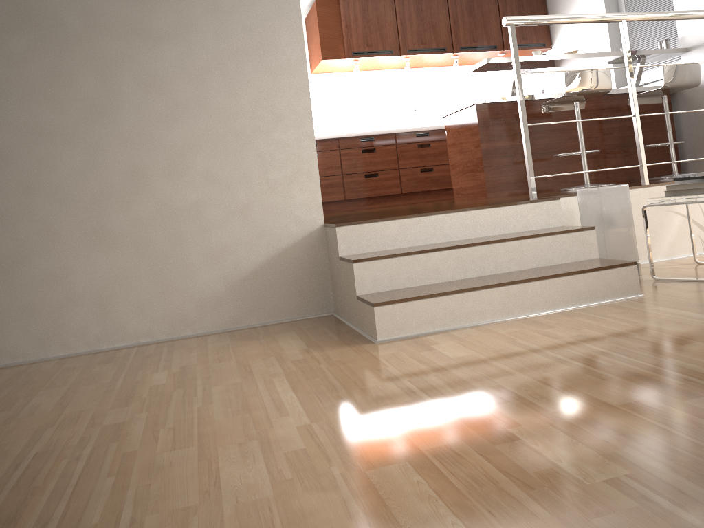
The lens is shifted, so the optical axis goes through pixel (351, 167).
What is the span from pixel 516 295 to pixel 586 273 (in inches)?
13.6

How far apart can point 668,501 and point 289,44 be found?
8.36 feet

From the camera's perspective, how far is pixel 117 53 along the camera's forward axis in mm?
2869

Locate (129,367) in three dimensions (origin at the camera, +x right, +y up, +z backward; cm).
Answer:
(-87, -78, -236)

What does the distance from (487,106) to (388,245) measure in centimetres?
226

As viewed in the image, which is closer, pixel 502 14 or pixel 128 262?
pixel 128 262

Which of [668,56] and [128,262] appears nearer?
[128,262]

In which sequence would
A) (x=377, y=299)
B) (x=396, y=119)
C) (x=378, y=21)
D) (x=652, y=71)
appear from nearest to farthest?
(x=377, y=299) < (x=652, y=71) < (x=378, y=21) < (x=396, y=119)

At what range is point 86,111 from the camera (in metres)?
2.81

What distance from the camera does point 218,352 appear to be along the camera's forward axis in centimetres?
245

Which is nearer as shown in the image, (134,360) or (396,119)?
(134,360)

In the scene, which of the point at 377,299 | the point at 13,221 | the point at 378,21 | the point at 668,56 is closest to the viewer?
the point at 377,299

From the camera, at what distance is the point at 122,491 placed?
4.13ft

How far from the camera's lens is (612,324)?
2.19m

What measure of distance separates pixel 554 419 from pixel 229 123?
208 centimetres

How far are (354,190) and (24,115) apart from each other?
12.4ft

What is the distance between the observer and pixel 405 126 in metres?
6.81

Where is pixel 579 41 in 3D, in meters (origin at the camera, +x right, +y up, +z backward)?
(2.43, 1.35, -6.45)

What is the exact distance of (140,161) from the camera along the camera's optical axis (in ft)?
9.36

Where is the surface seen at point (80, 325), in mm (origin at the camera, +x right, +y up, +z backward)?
(-1230, -716, -2731)

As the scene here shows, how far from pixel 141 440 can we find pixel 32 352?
1437 mm

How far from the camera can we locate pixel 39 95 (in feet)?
9.08

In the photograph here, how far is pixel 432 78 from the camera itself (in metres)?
7.19
